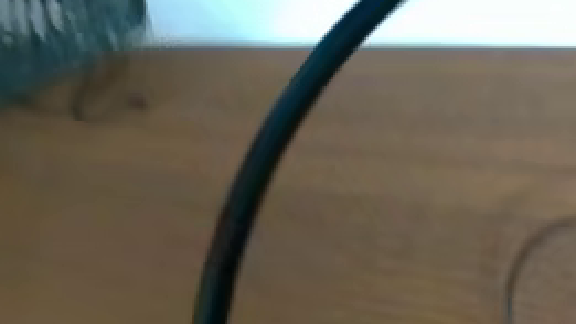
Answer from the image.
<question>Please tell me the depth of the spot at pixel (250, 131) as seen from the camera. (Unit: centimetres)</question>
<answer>The depth is 61.4 centimetres.</answer>
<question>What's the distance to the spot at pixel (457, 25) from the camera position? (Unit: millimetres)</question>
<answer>About 580 millimetres.</answer>
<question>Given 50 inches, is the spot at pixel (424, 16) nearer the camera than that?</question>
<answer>Yes</answer>
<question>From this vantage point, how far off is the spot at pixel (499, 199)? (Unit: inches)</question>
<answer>19.4 inches from the camera.</answer>
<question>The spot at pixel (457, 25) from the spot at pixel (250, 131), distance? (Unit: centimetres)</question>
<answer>About 18.3 centimetres, straight-line.</answer>
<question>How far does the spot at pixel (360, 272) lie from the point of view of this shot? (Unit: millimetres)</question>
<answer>Roughly 492 millimetres from the viewpoint.</answer>
